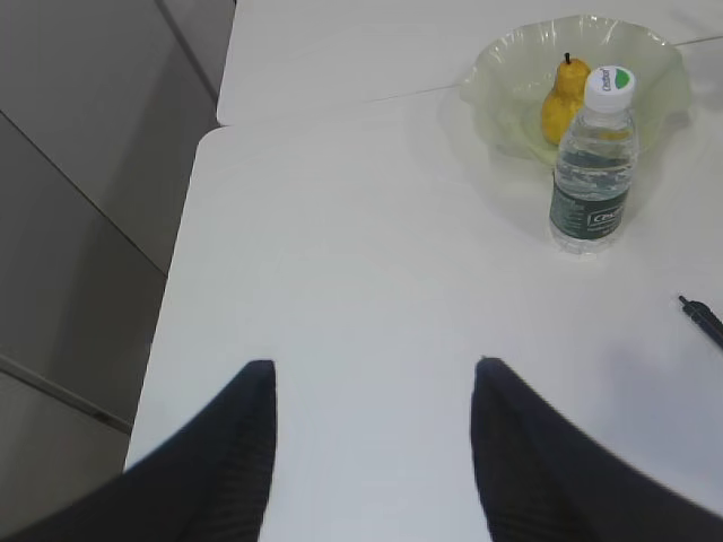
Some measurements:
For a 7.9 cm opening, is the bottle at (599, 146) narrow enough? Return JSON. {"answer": true}
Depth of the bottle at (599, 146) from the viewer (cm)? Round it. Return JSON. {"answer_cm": 41}
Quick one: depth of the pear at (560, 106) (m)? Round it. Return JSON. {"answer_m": 0.55}
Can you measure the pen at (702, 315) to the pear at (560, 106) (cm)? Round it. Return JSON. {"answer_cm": 23}
